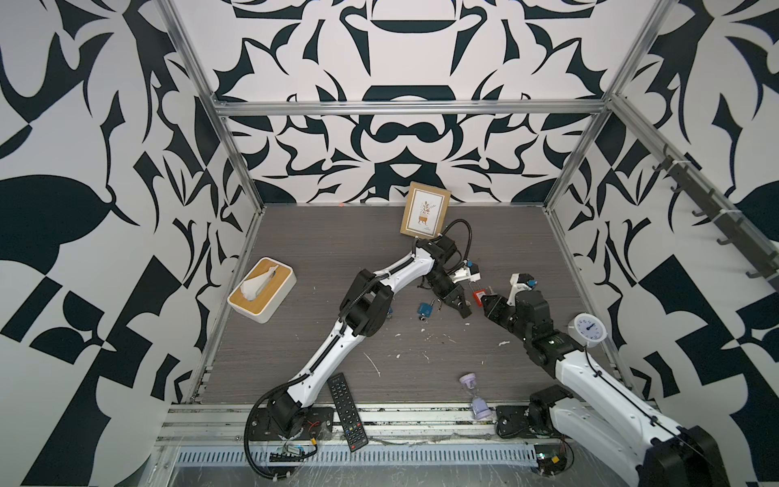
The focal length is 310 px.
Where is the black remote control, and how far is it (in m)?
(355, 434), 0.730 m
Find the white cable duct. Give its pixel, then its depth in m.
(218, 456), 0.714 m
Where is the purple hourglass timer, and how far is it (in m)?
(481, 412), 0.747 m
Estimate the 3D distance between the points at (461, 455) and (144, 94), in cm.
111.0
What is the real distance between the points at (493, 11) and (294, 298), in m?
0.97
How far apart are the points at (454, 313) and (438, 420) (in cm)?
29.0
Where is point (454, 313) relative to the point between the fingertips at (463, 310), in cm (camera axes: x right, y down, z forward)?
-3.0, 1.0, 0.0
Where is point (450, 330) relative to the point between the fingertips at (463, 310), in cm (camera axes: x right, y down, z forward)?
-4.5, 5.4, -2.2
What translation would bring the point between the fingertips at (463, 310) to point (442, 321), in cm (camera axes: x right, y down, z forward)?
-6.6, 3.5, 0.1
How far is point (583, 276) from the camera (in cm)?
109.5
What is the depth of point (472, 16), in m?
0.78
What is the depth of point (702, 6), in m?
0.68
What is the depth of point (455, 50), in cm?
84.4
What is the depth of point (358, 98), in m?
0.95
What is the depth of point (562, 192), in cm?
120.3
